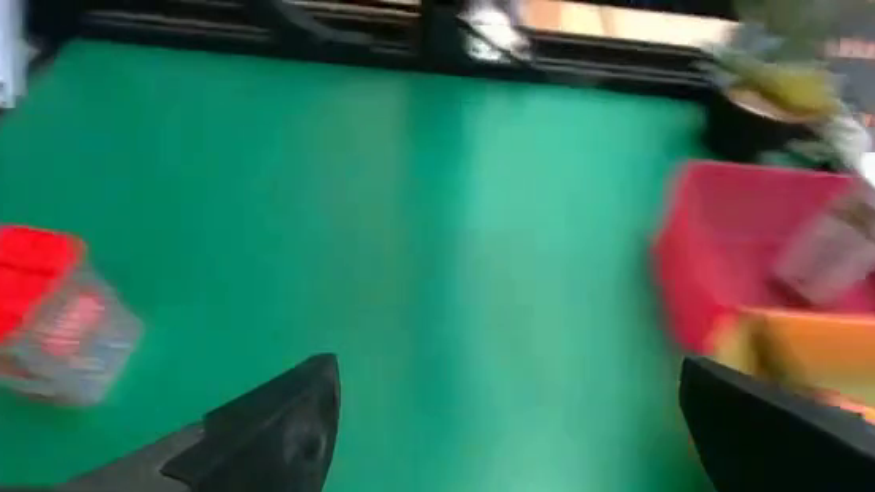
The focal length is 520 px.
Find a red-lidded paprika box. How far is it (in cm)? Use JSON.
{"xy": [45, 327], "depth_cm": 25.3}
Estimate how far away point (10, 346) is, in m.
0.238
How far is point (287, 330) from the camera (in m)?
0.332
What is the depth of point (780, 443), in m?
0.077
